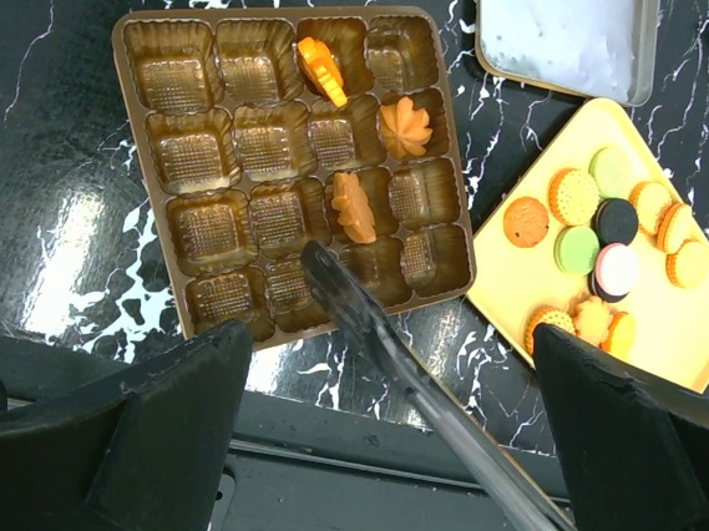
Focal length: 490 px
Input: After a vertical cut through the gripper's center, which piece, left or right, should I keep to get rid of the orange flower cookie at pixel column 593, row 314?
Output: left
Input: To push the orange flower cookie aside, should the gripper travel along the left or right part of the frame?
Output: right
